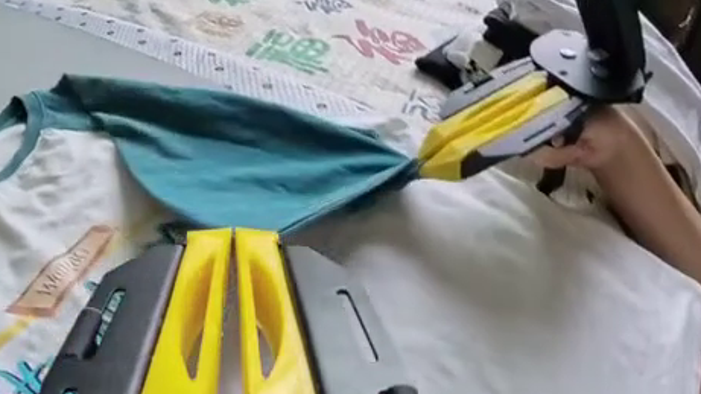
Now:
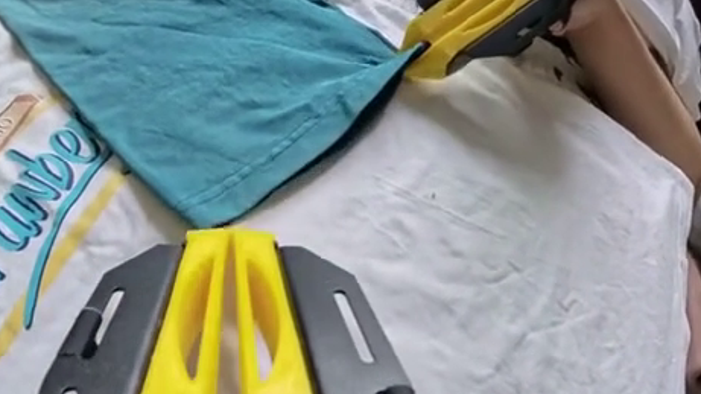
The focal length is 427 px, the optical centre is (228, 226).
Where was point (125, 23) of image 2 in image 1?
[194, 158]
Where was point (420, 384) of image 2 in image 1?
out of view
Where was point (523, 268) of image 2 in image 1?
out of view
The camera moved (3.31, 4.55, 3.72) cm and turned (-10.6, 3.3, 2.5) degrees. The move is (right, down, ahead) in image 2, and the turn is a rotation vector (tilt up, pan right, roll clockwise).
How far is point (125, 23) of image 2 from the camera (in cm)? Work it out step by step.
In image 1: (194, 158)
Lens distortion: too large to triangulate
Estimated depth ≈ 36.1 cm
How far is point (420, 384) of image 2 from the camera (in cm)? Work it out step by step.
In image 1: out of view, so can't triangulate
Estimated depth ≈ 20.9 cm
